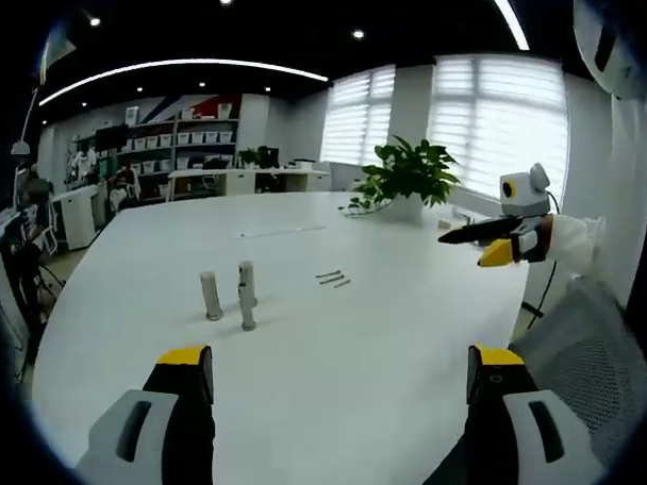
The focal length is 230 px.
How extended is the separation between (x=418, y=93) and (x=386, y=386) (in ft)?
10.480

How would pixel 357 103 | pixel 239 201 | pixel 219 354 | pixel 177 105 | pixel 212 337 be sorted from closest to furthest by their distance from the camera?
pixel 219 354
pixel 212 337
pixel 239 201
pixel 357 103
pixel 177 105

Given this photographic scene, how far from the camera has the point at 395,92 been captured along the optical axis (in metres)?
2.577

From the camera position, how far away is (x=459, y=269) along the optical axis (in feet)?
1.617

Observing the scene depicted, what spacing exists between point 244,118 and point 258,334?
566.3 centimetres

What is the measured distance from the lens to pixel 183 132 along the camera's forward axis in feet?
13.014

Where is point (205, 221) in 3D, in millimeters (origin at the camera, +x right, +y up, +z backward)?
(-377, 69, -648)

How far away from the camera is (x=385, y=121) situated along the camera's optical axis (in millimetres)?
2921

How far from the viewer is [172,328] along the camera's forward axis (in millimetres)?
235

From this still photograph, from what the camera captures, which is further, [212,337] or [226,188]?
[226,188]

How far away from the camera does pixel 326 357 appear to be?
0.771 feet

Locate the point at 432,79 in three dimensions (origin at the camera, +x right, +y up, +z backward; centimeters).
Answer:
(134.9, 211.7, -205.7)

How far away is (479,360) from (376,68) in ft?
13.562

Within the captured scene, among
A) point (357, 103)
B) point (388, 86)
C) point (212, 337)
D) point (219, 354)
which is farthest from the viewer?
point (357, 103)

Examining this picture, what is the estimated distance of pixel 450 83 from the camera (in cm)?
190.9

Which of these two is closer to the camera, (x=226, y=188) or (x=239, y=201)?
(x=239, y=201)

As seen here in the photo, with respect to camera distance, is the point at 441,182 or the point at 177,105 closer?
the point at 441,182

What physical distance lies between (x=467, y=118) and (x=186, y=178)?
17.247 ft

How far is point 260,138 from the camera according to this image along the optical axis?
4962 mm

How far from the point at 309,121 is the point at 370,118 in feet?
6.285

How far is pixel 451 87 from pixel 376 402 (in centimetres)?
307.3

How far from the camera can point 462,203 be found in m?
2.093

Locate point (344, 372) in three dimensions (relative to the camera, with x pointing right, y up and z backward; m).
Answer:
(0.021, -0.142, -0.215)
